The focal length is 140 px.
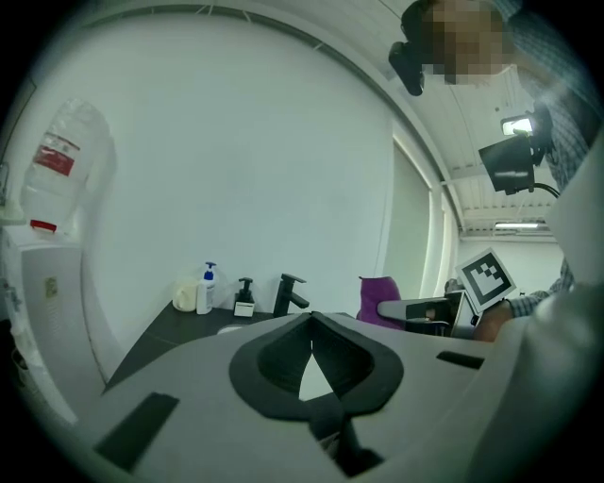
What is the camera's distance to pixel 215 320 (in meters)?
0.409

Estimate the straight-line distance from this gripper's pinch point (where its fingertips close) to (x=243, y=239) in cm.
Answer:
48.2

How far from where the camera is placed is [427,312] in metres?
0.136

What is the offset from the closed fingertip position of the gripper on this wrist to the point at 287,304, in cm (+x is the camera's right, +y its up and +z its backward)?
(-7.1, -18.4, -40.1)

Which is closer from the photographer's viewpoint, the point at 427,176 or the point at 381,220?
the point at 381,220

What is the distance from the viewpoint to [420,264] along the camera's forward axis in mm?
1750

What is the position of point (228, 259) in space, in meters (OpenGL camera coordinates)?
(-0.284, -0.069, -0.500)

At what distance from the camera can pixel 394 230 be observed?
1.303 m

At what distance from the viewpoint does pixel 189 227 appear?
430mm

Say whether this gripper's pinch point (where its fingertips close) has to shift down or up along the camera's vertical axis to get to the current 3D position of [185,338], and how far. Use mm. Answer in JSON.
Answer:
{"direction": "down", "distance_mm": 213}

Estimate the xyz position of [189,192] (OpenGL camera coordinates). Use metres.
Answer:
(-0.418, 0.178, -0.422)

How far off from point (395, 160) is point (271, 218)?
1.665 metres

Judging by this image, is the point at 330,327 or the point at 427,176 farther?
the point at 427,176

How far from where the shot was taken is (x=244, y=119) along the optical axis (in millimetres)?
488

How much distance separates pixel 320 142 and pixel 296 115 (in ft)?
0.637

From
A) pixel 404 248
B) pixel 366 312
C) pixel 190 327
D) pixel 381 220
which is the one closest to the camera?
pixel 366 312

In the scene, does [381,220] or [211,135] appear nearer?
[211,135]

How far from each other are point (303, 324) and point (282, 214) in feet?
1.755

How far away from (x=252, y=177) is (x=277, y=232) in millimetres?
247

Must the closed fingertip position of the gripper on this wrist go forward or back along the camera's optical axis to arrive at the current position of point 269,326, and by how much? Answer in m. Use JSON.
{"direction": "back", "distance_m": 0.025}

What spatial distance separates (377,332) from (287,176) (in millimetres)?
633

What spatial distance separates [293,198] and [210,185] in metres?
0.336

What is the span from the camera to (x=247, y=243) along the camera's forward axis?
53.1 cm

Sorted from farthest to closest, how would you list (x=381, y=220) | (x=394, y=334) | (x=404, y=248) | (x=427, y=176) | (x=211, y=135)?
(x=427, y=176) → (x=404, y=248) → (x=381, y=220) → (x=211, y=135) → (x=394, y=334)

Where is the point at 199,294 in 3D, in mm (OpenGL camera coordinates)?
(-360, -184, -411)

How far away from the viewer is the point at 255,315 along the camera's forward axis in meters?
0.521

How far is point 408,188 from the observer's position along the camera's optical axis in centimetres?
148.3
